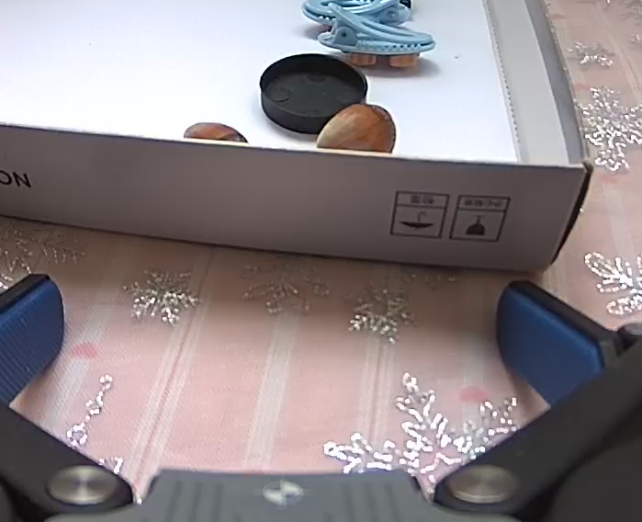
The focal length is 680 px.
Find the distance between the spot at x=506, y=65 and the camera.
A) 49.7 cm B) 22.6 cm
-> B
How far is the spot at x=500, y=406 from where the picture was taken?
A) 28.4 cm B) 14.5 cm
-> B
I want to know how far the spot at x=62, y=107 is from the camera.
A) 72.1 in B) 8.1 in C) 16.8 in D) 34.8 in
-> B
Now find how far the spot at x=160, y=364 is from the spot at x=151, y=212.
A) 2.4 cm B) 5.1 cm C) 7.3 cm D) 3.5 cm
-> D
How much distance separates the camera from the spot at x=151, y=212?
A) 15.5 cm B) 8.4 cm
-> A
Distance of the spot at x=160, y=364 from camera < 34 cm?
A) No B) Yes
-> B
